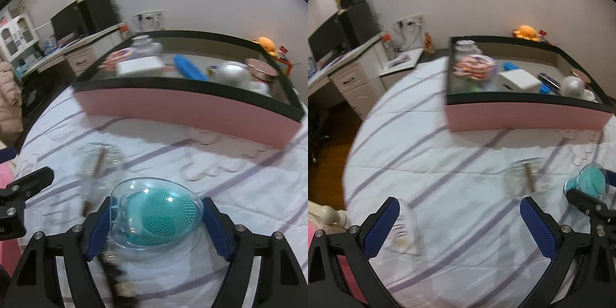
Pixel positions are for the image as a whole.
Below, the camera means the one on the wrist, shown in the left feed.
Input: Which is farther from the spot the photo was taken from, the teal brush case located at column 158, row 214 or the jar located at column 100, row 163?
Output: The jar.
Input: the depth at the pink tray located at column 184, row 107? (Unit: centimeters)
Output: About 13.6 centimeters.
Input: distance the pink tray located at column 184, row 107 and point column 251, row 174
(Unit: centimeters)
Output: About 9.2 centimeters.
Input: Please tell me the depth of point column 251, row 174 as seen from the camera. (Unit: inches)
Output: About 4.5 inches.
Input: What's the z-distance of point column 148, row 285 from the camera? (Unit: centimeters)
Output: About 8.1 centimeters.
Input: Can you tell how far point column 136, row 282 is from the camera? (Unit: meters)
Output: About 0.083 meters.
